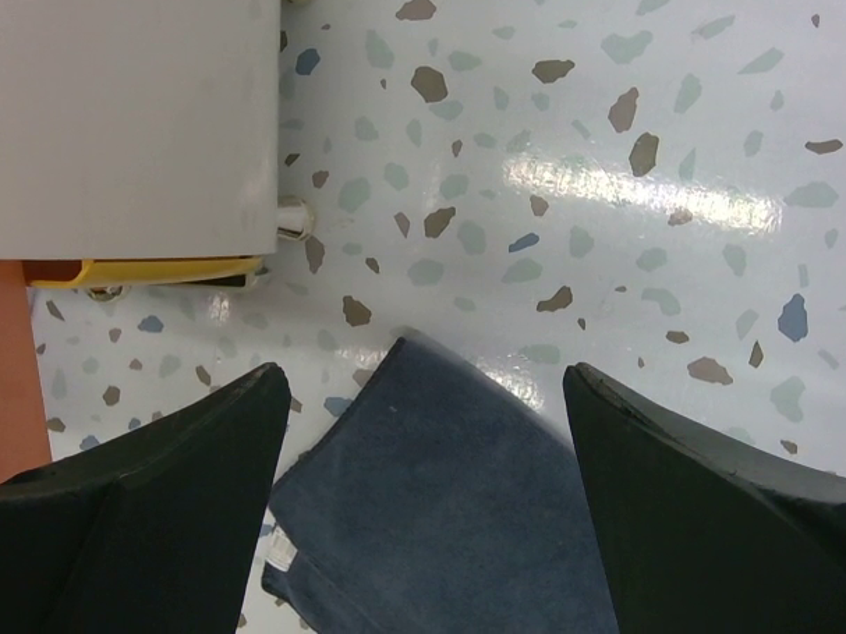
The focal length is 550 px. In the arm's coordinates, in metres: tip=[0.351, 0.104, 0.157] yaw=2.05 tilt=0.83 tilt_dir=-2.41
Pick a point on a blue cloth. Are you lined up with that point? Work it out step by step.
Blue cloth: pixel (435, 514)
Spot straight below the gripper: (500, 321)
Error right in the image ≈ -0.033 m
Error up in the image ≈ -0.108 m
Image right, in the arm's axes = (cos(yaw), sin(yaw)) = (cos(2.05), sin(2.05)) = (-0.461, 0.887)
Image up, in the arm's axes = (-sin(yaw), cos(yaw)) = (-0.887, -0.461)
Move = error right × image right + error up × image up = -0.033 × (-0.461, 0.887) + (-0.108) × (-0.887, -0.461) = (0.111, 0.021) m
New position = tip + move = (0.351, 0.104) + (0.111, 0.021) = (0.462, 0.125) m
Distance to move = √(0.111² + 0.021²) = 0.113 m
Lined up (within 0.02 m)? 0.113 ≥ 0.02, so no
